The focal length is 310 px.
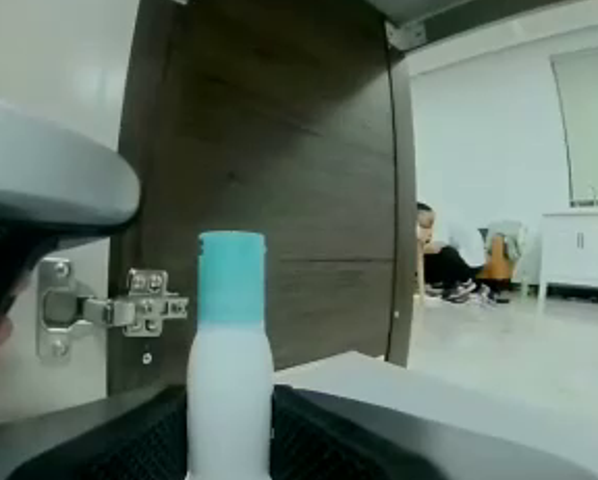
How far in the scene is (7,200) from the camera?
0.061 metres

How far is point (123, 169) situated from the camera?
0.099m

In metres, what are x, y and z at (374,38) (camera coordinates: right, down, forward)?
(0.131, -0.314, 0.454)

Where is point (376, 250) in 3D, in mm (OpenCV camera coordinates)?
(105, 14, 429)

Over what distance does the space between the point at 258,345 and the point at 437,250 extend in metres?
2.683

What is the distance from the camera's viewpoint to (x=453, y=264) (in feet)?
8.323

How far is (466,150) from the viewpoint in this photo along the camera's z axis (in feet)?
11.723

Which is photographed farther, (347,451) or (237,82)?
(237,82)

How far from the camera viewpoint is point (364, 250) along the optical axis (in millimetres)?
409

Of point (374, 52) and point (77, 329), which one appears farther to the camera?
point (374, 52)

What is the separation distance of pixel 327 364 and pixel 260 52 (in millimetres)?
342

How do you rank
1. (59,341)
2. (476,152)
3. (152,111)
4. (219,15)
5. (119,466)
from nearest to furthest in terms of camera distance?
(119,466) < (59,341) < (152,111) < (219,15) < (476,152)

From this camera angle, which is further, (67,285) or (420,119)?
(420,119)

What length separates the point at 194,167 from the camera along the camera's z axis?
242 mm

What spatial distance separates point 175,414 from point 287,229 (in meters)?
0.238

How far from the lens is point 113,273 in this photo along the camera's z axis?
194 millimetres

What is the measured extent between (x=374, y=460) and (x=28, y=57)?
255mm

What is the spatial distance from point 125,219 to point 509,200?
13.009ft

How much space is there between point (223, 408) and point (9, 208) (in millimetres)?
90

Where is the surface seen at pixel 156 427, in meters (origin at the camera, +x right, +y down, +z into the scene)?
(-0.039, 0.056, 0.077)

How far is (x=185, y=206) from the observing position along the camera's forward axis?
23.7cm

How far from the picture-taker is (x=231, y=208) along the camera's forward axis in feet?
0.880

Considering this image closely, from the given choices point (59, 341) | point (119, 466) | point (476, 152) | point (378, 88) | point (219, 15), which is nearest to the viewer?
point (119, 466)
